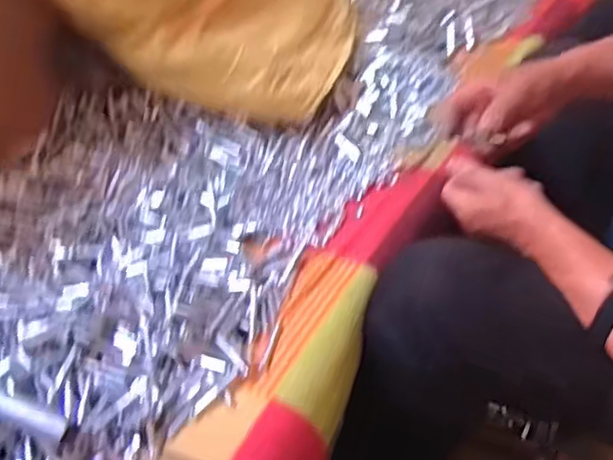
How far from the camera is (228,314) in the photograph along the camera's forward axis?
2.051 ft

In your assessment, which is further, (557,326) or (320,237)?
(320,237)

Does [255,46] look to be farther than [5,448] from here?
Yes

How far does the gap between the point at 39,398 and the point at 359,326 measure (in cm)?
30.0

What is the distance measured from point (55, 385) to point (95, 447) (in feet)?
0.214

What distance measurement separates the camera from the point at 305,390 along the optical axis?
22.60 inches

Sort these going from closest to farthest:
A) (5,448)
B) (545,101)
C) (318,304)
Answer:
(5,448), (318,304), (545,101)

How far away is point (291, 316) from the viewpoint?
0.636 m

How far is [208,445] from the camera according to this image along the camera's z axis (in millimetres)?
539

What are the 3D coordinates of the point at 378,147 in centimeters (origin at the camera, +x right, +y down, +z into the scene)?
(9.7, -10.5, 83.0)

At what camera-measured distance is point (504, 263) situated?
0.574m

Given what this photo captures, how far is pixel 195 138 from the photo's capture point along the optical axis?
83.6 centimetres

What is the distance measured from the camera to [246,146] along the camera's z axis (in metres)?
0.804

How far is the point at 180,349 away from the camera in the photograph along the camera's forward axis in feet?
1.922

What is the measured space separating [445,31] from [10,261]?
69.8 centimetres

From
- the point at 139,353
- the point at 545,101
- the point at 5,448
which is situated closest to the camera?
the point at 5,448

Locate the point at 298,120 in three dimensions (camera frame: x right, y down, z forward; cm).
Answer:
(-0.7, -13.4, 81.1)

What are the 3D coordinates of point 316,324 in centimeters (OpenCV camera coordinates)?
(1.1, 9.7, 62.6)

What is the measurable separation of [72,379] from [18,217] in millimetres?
211

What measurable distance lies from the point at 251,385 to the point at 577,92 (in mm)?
492

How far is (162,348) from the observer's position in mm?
581

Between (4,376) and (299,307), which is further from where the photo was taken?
(299,307)

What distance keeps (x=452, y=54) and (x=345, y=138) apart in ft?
0.987
